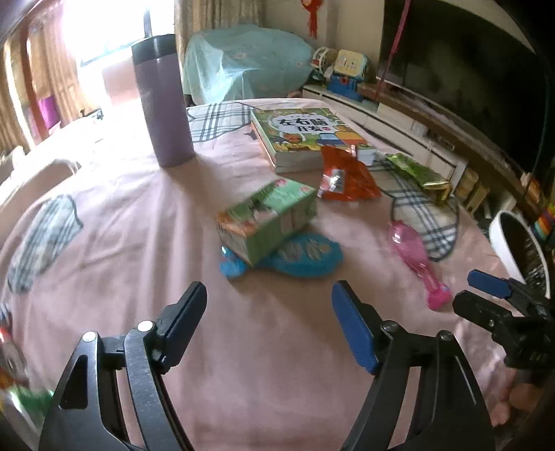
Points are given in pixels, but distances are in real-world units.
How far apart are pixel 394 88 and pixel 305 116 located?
1185 millimetres

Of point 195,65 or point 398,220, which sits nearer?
point 398,220

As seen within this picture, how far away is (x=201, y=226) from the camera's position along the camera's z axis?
20.7 cm

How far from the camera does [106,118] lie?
85.68 inches

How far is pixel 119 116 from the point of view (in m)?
2.13

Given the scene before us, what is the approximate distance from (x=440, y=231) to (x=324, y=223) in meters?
0.16

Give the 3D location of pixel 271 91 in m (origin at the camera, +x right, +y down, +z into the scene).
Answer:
(0.031, -0.950, 1.269)

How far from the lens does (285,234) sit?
0.18 meters

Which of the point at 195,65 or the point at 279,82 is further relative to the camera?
the point at 195,65

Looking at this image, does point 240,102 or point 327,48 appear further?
point 327,48

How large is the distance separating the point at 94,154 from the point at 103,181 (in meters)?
0.17

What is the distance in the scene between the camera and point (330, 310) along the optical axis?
6.12 inches

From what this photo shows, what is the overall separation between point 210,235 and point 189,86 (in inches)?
78.81

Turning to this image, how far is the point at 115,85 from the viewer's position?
202.6cm

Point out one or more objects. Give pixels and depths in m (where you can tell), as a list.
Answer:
- pink toy (417, 260): 0.172 m
- green snack bag (417, 171): 0.249 m
- orange snack bag (343, 177): 0.224 m
- purple flask (164, 104): 0.223 m
- bin (520, 246)
- blue round wrapper (302, 256): 0.174 m

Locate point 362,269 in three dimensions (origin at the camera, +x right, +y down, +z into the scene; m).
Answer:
(0.087, 0.037, 0.179)

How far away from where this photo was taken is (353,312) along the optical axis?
0.08 m

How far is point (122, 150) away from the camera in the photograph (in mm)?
334
